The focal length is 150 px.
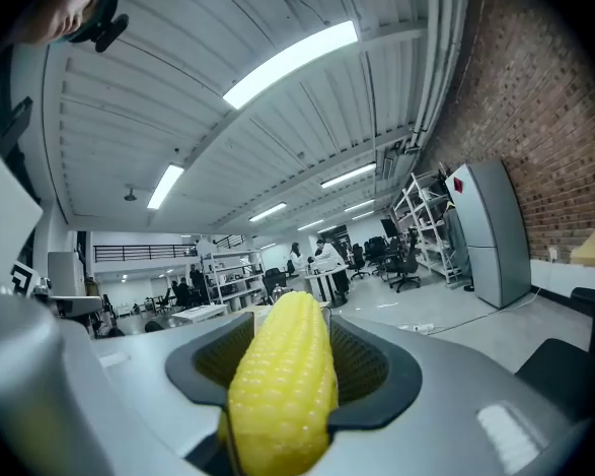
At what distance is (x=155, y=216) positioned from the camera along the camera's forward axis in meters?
2.435

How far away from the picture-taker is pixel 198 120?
4.174 feet

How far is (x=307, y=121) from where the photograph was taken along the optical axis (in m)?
1.801

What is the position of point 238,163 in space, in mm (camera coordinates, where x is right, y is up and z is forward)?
(-957, 1216, 2264)

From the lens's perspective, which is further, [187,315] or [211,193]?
[211,193]

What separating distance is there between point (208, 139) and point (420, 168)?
4.253m

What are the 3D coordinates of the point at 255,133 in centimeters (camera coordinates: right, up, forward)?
(-55.3, 141.0, 178.7)

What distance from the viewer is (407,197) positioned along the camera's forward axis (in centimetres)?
296.8

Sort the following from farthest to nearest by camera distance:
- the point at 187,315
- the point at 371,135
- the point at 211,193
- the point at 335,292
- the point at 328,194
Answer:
the point at 328,194 > the point at 335,292 > the point at 211,193 > the point at 371,135 > the point at 187,315

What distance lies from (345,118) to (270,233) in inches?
164.34

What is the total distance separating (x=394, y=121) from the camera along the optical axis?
200.2cm

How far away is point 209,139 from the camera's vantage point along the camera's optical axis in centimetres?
148.8

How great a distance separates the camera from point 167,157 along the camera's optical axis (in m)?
1.554

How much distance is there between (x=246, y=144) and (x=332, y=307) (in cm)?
328.5

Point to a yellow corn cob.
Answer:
[285, 387]

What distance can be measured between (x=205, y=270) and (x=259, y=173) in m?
3.116

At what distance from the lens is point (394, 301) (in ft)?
7.312
